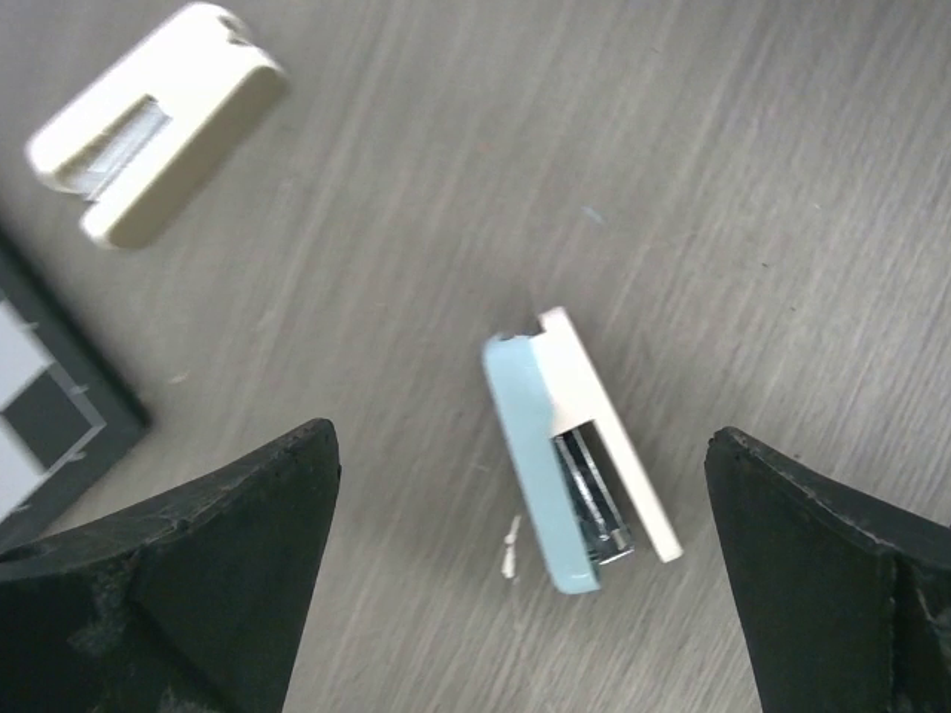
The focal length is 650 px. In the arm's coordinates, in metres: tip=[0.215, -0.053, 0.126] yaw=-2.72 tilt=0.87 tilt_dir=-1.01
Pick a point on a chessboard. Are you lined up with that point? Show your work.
Chessboard: pixel (28, 416)
Spot straight below the gripper: (564, 411)
Error right in the image ≈ -0.232 m
Error up in the image ≈ -0.007 m
Image right, in the arm's axes = (cos(yaw), sin(yaw)) = (cos(-2.72), sin(-2.72)) = (-0.912, -0.409)
Image up, in the arm's axes = (-sin(yaw), cos(yaw)) = (0.409, -0.912)
Move = error right × image right + error up × image up = -0.232 × (-0.912, -0.409) + (-0.007) × (0.409, -0.912) = (0.209, 0.101) m
New position = tip + move = (0.215, -0.053) + (0.209, 0.101) = (0.424, 0.048) m
Distance to move = √(0.209² + 0.101²) = 0.232 m
Lined up (within 0.02 m)? 0.232 ≥ 0.02, so no
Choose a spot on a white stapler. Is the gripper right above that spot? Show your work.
White stapler: pixel (132, 144)
Spot straight below the gripper: (564, 411)
Error right in the image ≈ -0.175 m
Error up in the image ≈ 0.106 m
Image right, in the arm's axes = (cos(yaw), sin(yaw)) = (cos(-2.72), sin(-2.72)) = (-0.912, -0.409)
Image up, in the arm's axes = (-sin(yaw), cos(yaw)) = (0.409, -0.912)
Move = error right × image right + error up × image up = -0.175 × (-0.912, -0.409) + 0.106 × (0.409, -0.912) = (0.203, -0.025) m
New position = tip + move = (0.215, -0.053) + (0.203, -0.025) = (0.418, -0.078) m
Distance to move = √(0.203² + (-0.025)²) = 0.205 m
Lined up (within 0.02 m)? 0.205 ≥ 0.02, so no
